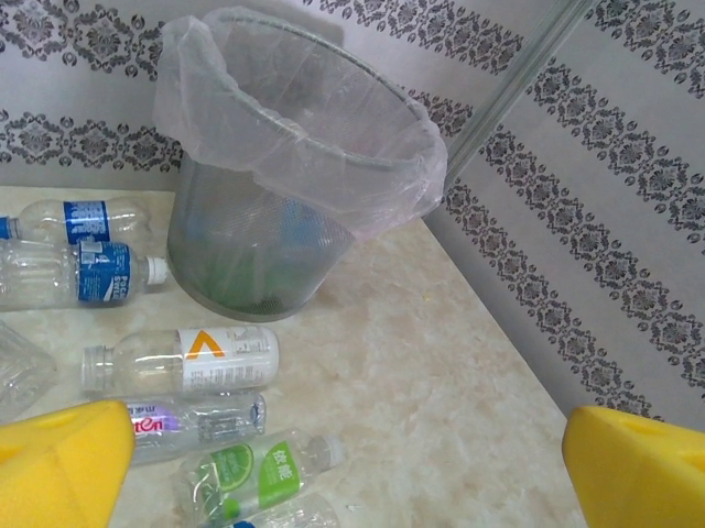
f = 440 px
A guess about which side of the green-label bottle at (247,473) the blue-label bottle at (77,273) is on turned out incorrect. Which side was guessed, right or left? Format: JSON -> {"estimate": "right"}
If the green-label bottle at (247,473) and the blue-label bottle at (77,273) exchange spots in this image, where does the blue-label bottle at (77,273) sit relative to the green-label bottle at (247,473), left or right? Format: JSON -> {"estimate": "right"}
